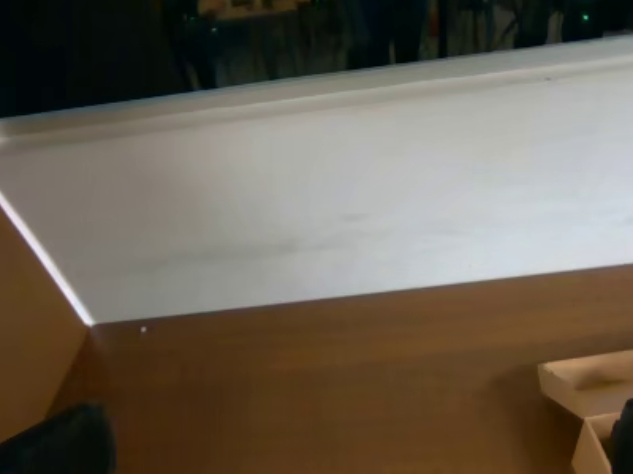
Query: Find the real distance, not the image one, between pixel x=223, y=114 and pixel x=217, y=79. Give it in cm.
Result: 7.5 cm
Query: How far from the camera would you say pixel x=54, y=272 is in cm?
Result: 90.9 cm
Query: Say the depth of pixel x=454, y=240. Give it in cm.
Result: 84.2 cm
Query: Less than 100 cm from the camera: is that where pixel x=217, y=79 is?
Result: Yes
